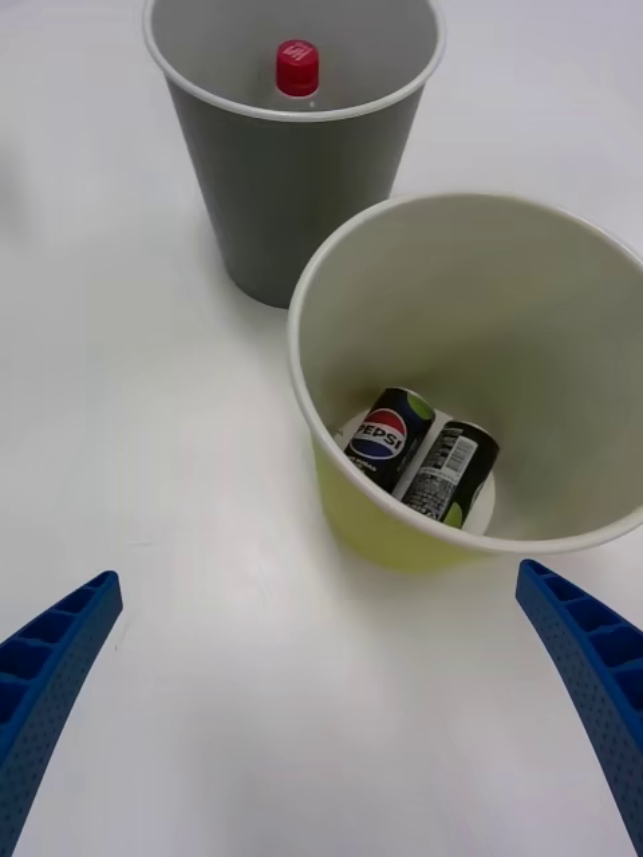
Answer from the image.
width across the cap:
3 centimetres
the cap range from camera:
36 centimetres
